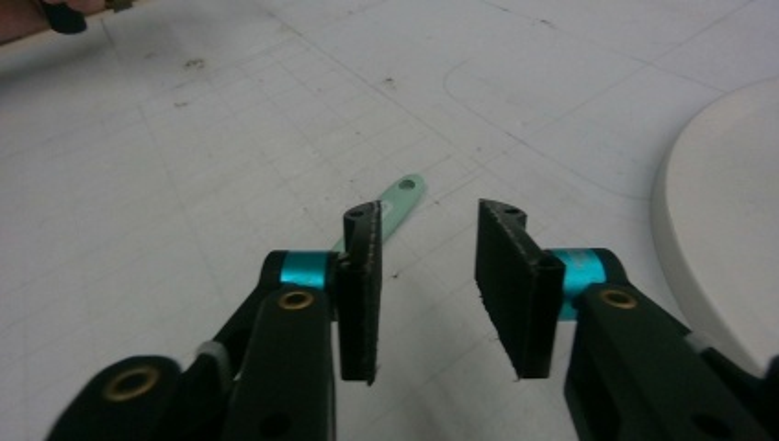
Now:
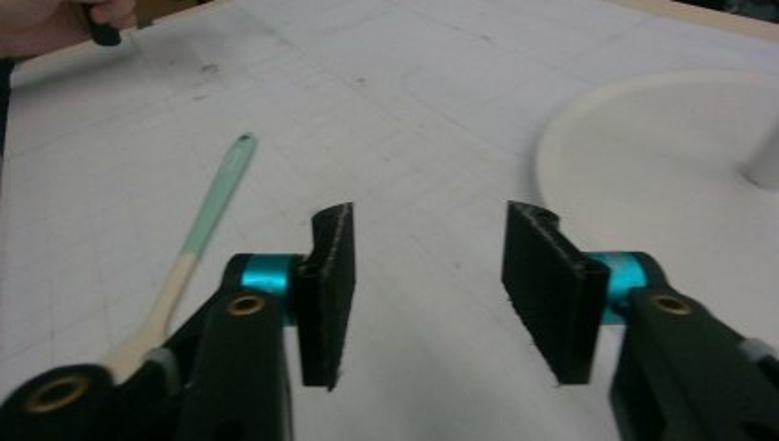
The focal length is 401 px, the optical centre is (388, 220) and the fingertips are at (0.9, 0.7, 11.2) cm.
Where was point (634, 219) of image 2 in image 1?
out of view
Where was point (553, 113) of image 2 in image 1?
[662, 128]
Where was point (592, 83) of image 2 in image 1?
[708, 86]
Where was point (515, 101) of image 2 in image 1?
[603, 113]
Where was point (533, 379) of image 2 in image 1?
out of view
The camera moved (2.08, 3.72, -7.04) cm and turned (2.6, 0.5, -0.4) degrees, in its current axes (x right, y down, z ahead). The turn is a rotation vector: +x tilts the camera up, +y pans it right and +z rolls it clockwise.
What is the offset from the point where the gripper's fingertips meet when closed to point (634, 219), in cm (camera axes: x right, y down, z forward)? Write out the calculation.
Same point in image 1: out of view, so can't triangulate
Depth by eye ≈ 17.7 cm
Right of the camera = (x − centre x) × depth ÷ focal length = (634 − 388) × 17.7 ÷ 401 = 10.9 cm
Down from the camera = (y − centre y) × depth ÷ focal length = (219 − 220) × 17.7 ÷ 401 = 0.0 cm
Offset = (right, down, depth) − fingertips = (10.9, 0.0, 17.7) − (0.9, 0.7, 11.2) = (10.0, -0.7, 6.5) cm
If I closed now, would that point be between the fingertips? no
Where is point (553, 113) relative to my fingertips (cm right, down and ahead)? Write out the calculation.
Same point in image 1: (662, 128)
Lens distortion: small
With the camera's turn undone = (662, 128) rotated by (-2.6, -0.5, 0.4) degrees = (655, 149)
Shift in x = 655 − 553 = 102 px
Pixels from centre = 655 − 388 = 267 px
Depth = (focal length × move right − pixels from centre × move ahead) ÷ shift = (401 × 2.08 − 267 × (-7.04)) ÷ 102 = (834.08 − (-1879.68)) ÷ 102 = 2713.76 ÷ 102 = 26.6 cm
Right of the camera = (x − centre x) × depth ÷ focal length = (553 − 388) × 26.6 ÷ 401 = 10.9 cm
Down from the camera = (y − centre y) × depth ÷ focal length = (113 − 220) × 26.6 ÷ 401 = -7.1 cm
Offset = (right, down, depth) − fingertips = (10.9, -7.1, 26.6) − (0.9, 0.7, 11.2) = (10.0, -7.8, 15.4) cm
If I closed now, would that point be between the fingertips? no
